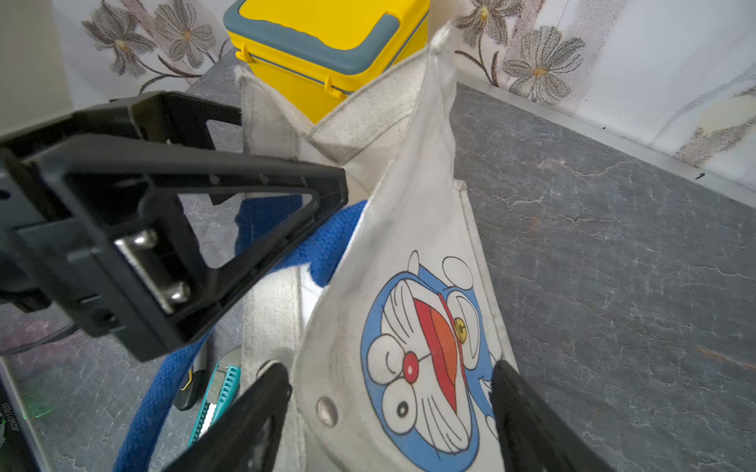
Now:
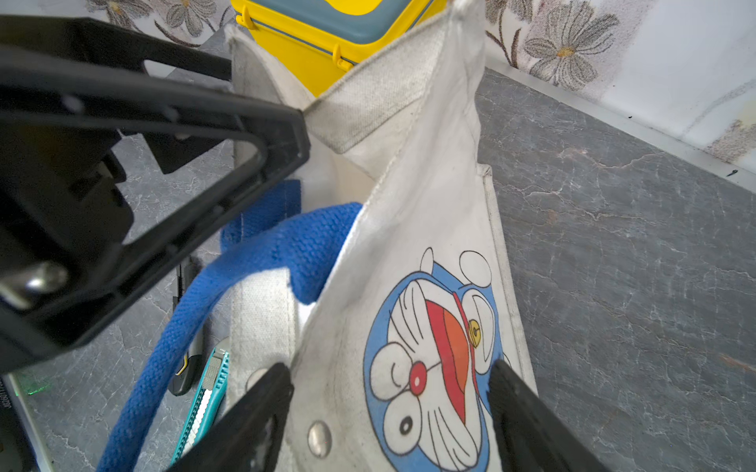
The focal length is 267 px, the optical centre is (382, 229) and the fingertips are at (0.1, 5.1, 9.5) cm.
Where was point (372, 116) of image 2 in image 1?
[368, 132]
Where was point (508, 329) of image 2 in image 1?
[492, 329]
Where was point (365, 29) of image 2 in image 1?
[353, 62]
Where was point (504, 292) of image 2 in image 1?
[485, 294]
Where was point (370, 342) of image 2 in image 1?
[366, 331]
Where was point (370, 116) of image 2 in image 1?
[366, 132]
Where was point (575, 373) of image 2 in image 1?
[563, 371]
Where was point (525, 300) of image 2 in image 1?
[513, 303]
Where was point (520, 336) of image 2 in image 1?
[503, 336]
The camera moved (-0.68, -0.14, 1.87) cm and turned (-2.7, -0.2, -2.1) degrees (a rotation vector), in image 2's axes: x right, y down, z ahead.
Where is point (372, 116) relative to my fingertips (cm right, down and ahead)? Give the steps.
In image 1: (368, 132)
Lens distortion: small
Corrected for the turn = (368, 132) rotated by (2.7, 0.2, 2.1) degrees = (373, 117)
Shift in x = 373 − 372 = 1 px, too small to triangulate
Depth by eye ≈ 12.0 cm
Right of the camera ≈ -0.5 cm
Down from the camera ≈ -4.8 cm
Offset = (right, down, depth) − fingertips = (-0.5, -4.8, 12.0) − (0.1, 5.1, 9.5) = (-0.6, -9.9, 2.5) cm
If I closed now, would that point be between the fingertips? no
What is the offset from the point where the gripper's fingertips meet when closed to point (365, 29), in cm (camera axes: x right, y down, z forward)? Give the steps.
In image 1: (353, 62)
Lens distortion: small
Corrected for the turn = (353, 62) rotated by (2.7, 0.2, 2.1) degrees = (360, 43)
Shift in y = 43 − 29 = 14 px
Pixels from centre = 43 − 229 = -186 px
Depth = (focal length × move down − pixels from centre × move ahead) ÷ shift = (267 × (-0.14) − (-186) × 1.87) ÷ 14 = (-37.38 − (-347.82)) ÷ 14 = 310.44 ÷ 14 = 22.2 cm
Right of the camera ≈ -1.4 cm
Down from the camera ≈ -15.6 cm
Offset = (right, down, depth) − fingertips = (-1.4, -15.6, 22.2) − (0.1, 5.1, 9.5) = (-1.5, -20.7, 12.7) cm
If I closed now, would that point be between the fingertips? no
